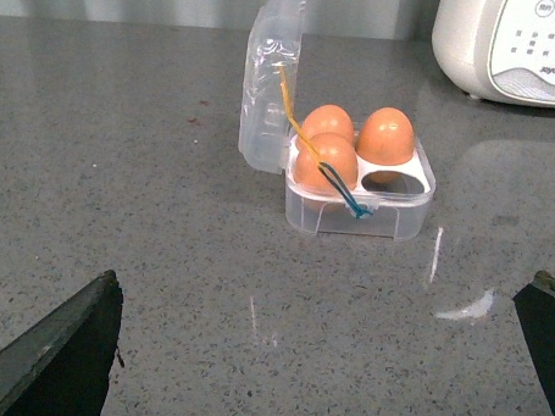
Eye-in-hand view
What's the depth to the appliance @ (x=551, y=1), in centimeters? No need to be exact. 44
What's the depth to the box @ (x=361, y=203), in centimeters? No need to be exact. 31
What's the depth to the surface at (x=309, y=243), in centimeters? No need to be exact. 32
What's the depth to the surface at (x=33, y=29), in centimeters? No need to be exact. 71
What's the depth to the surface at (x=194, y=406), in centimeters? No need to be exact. 22
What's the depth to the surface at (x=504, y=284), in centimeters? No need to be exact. 30
